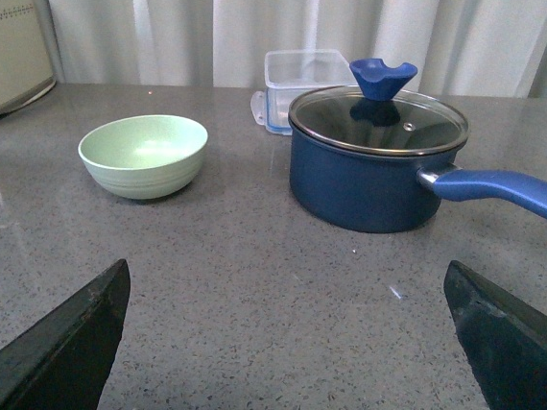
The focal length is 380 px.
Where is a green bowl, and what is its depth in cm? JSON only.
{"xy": [144, 153], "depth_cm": 47.2}
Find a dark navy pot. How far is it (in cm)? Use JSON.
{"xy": [373, 175], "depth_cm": 32.5}
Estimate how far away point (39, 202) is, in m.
0.409
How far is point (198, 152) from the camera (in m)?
0.392
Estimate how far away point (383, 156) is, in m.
0.312
